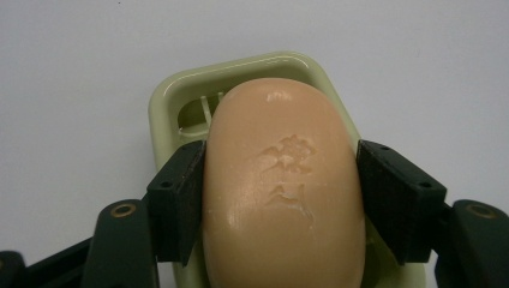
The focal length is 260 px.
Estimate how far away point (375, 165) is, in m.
0.082
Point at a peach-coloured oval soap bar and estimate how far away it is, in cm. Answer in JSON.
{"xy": [283, 213], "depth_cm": 7.3}
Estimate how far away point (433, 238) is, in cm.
6.7
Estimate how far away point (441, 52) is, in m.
0.175
